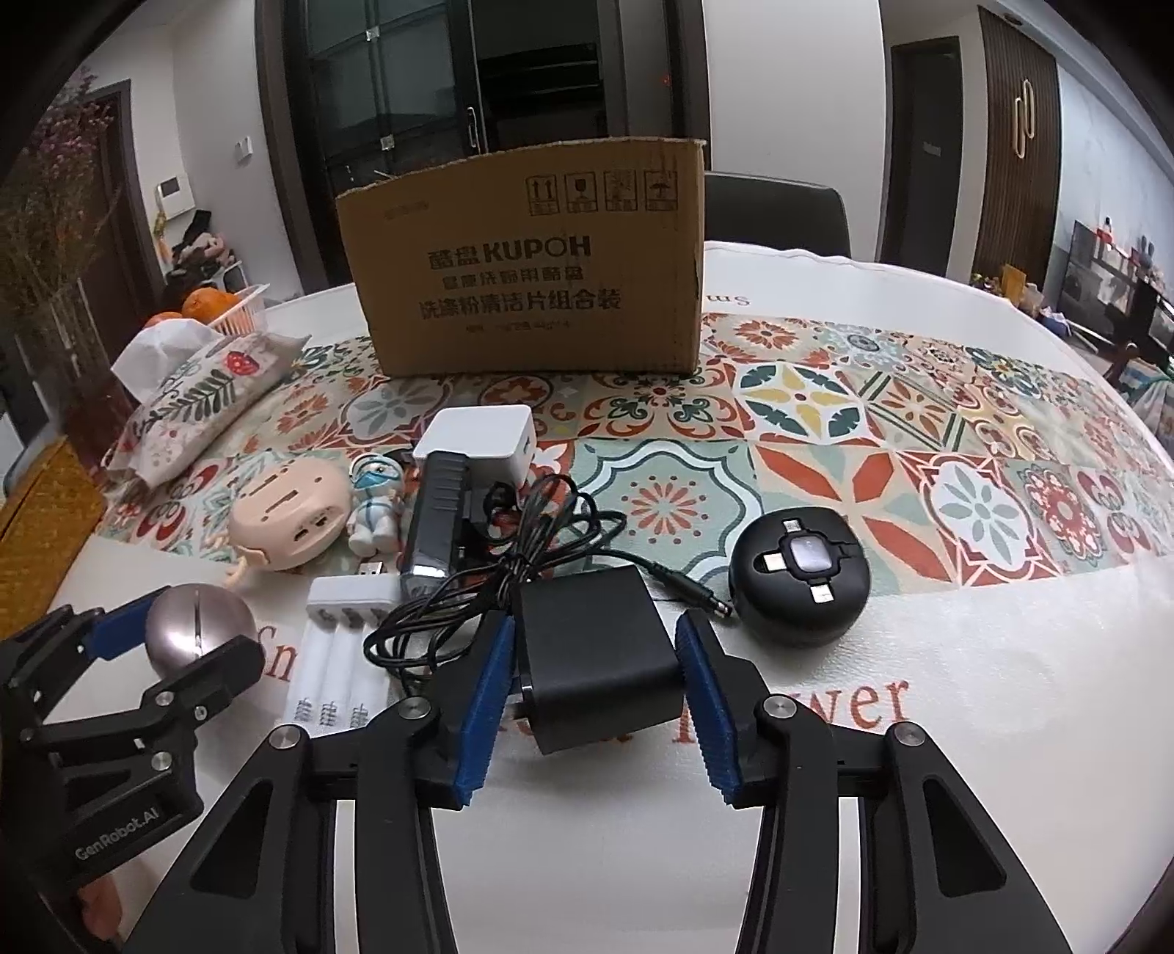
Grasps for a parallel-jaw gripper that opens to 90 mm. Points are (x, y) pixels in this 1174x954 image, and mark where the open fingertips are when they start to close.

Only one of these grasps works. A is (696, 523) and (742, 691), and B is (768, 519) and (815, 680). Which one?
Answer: B

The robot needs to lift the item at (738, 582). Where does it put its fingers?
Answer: [[705, 550], [878, 631]]

